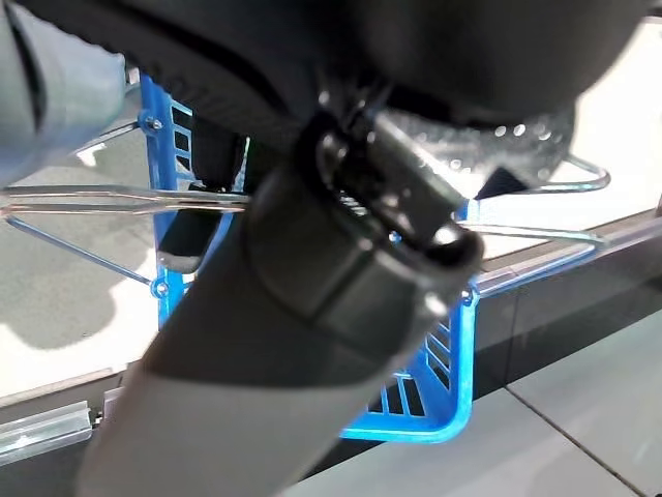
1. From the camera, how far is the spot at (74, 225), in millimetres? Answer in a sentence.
From where the picture was taken, the spot at (74, 225) is about 456 millimeters away.
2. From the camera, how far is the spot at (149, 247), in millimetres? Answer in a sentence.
From where the picture was taken, the spot at (149, 247) is about 503 millimeters away.
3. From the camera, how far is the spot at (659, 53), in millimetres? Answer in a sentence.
From where the picture was taken, the spot at (659, 53) is about 788 millimeters away.
